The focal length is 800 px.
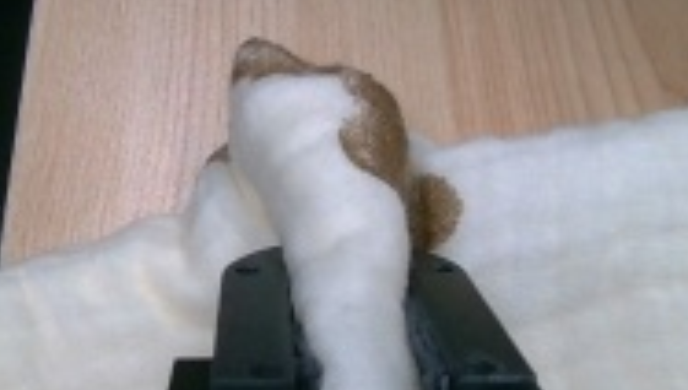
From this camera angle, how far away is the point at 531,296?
121 millimetres

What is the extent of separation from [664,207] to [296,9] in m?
0.077

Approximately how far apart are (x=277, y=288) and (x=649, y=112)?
0.081 metres

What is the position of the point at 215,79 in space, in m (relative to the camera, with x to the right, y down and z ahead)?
(-0.025, -0.022, 0.153)

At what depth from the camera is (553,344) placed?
11.7 centimetres

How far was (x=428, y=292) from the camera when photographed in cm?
9.0

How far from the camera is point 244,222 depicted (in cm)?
11.1

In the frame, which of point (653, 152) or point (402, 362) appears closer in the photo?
point (402, 362)

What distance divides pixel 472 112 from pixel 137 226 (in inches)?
2.43

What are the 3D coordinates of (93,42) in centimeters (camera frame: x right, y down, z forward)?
(-5.1, -3.1, 16.0)

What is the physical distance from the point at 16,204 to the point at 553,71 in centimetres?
9.9

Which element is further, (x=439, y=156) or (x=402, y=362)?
(x=439, y=156)

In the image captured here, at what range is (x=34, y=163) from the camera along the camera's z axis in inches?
5.74

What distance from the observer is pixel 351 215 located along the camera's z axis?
94 mm

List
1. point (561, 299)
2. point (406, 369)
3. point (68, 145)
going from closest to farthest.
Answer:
point (406, 369) < point (561, 299) < point (68, 145)

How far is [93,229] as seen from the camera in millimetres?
137

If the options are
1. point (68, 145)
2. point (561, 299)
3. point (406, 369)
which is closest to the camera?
point (406, 369)

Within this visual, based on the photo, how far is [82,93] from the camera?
0.503ft

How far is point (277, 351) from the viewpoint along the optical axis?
78mm

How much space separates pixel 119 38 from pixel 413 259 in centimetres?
9.0

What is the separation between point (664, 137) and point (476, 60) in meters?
0.035

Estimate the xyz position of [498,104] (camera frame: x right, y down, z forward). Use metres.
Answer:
(0.027, -0.015, 0.144)

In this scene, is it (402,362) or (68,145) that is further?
(68,145)
